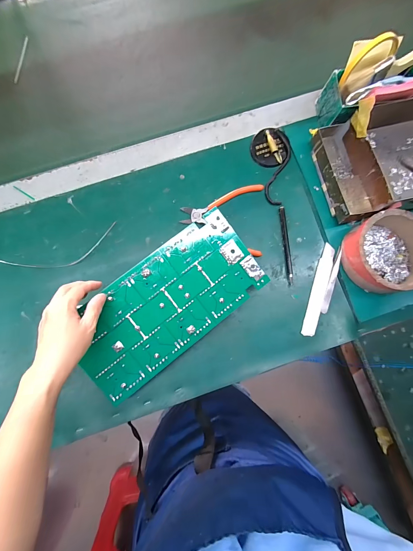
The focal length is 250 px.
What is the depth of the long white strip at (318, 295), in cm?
41.7
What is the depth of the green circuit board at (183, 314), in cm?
36.2
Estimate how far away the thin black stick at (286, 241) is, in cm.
42.8
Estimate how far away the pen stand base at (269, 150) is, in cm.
44.6
